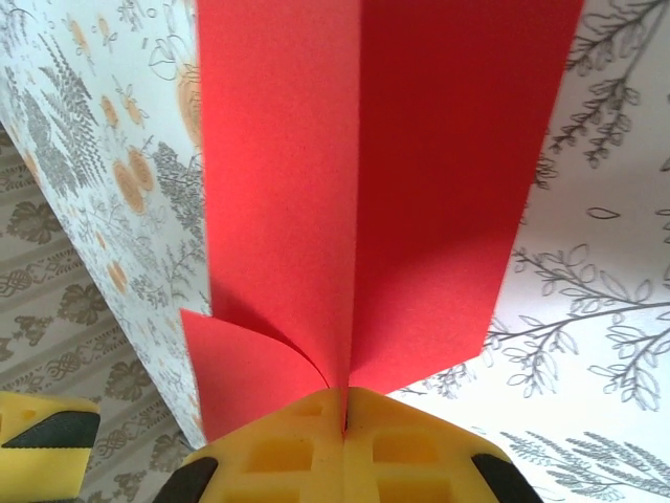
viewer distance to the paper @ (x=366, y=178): 10.0 cm
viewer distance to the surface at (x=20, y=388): 57.0 cm
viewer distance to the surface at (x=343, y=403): 7.9 cm
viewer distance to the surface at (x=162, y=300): 36.2 cm
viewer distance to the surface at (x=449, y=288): 11.0 cm
